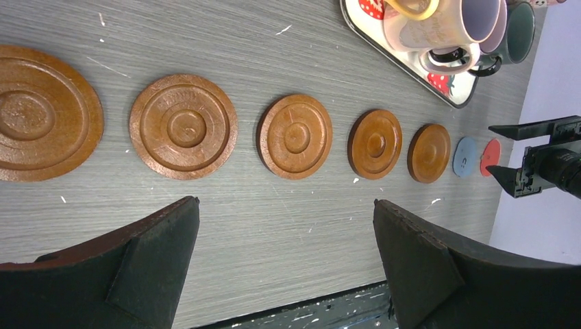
**How much farther than the point at (532, 260) is the point at (179, 181) from the camera?
[1] 0.418 m
[2] 0.152 m
[3] 0.092 m
[4] 0.252 m**
[4] 0.252 m

**Compute the depth difference, the point at (576, 201) minus the point at (288, 106).
[1] 0.268 m
[2] 0.786 m
[3] 0.459 m**
[1] 0.268 m

**What's the distance to the point at (444, 200) from the camera position?
[1] 0.112 m
[2] 0.346 m
[3] 0.197 m
[4] 0.608 m**
[4] 0.608 m

**the depth at the point at (132, 33)?
[1] 0.530 m
[2] 0.274 m**
[2] 0.274 m

**From the camera, how far is the point at (73, 77)?
[1] 0.251 m
[2] 0.500 m**
[1] 0.251 m

